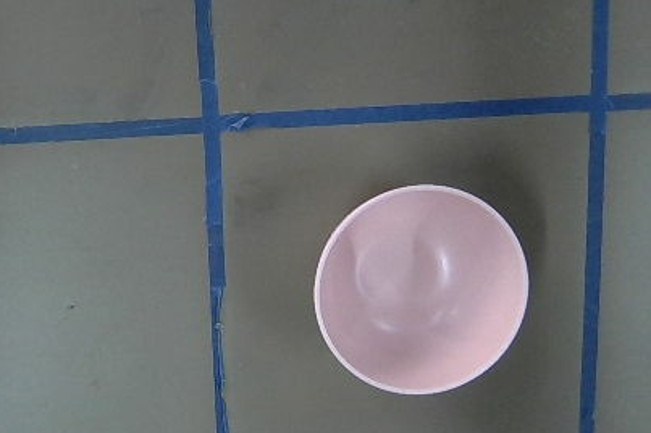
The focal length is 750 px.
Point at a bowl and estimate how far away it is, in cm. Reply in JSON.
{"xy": [424, 275], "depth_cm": 46.2}
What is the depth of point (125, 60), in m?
0.441
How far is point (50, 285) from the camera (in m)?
0.464
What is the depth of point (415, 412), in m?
0.483
